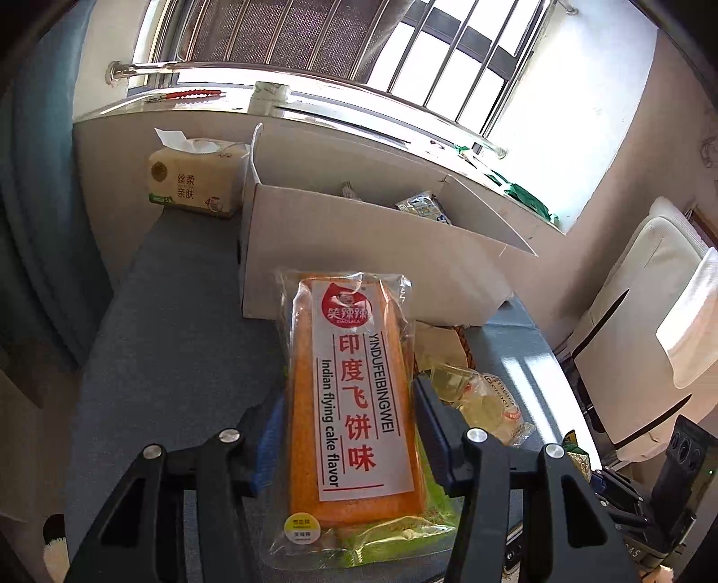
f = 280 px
- Is point column 460, row 349 in excess of 11 cm from the lens? True or false?
- true
- Depth reading at point column 202, row 441?
- 14.3 cm
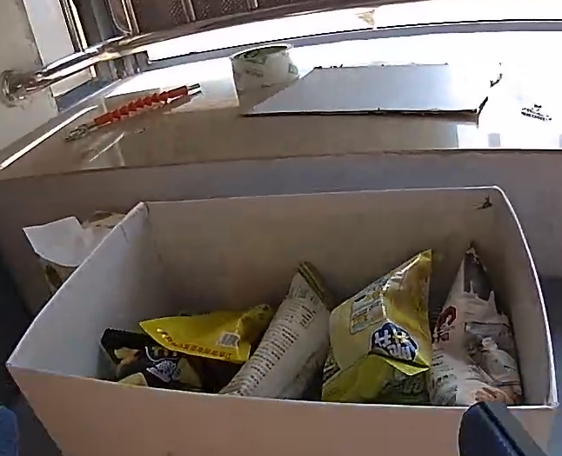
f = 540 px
- Is point column 301, row 9 in excess of 100 cm from the lens? True or false?
- false
- Depth reading at point column 538, row 38?
- 75.6 cm
